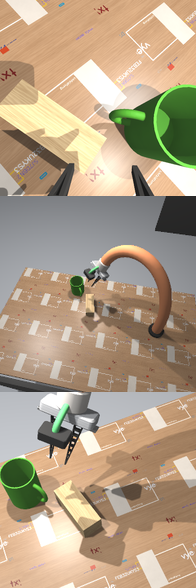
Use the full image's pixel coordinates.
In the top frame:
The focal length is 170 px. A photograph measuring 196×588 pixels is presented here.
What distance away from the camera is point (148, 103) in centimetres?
21.0

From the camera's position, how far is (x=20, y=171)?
0.801ft

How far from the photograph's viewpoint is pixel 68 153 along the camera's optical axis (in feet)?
0.70

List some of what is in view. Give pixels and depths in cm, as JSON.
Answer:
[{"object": "mug", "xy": [179, 127], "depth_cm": 26.6}, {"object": "block", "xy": [51, 125], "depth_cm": 22.0}]

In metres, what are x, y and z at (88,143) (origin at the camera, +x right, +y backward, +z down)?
(-0.012, -0.220, 0.058)

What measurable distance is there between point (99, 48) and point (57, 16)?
0.309 feet

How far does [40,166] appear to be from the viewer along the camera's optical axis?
0.25 m

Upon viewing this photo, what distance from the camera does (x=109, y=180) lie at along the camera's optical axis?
255 mm

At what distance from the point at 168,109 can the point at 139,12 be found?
0.20 meters

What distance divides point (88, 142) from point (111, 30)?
0.21 m

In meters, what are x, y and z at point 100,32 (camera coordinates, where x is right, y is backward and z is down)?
(0.004, -0.312, -0.119)

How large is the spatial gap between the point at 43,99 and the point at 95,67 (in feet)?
0.36

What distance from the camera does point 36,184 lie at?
0.24m

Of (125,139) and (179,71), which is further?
(179,71)

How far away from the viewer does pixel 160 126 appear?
280 millimetres

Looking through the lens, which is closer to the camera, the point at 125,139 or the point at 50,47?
the point at 125,139

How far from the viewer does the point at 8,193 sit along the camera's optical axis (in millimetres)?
236
